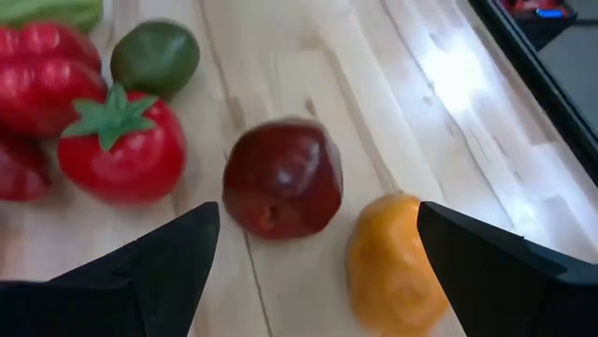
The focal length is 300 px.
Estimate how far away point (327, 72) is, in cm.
29.7
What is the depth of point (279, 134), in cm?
17.6
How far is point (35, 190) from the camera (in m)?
0.17
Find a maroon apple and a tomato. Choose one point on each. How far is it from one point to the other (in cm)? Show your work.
Maroon apple: at (283, 171), depth ≈ 16.3 cm
Tomato: at (121, 146), depth ≈ 15.7 cm
Difference across the image ≈ 8.5 cm
Depth difference = 16.3 - 15.7 = 0.6 cm
Distance = √(difference across the image² + depth difference²) = √(8.5² + 0.6²) = 8.5 cm
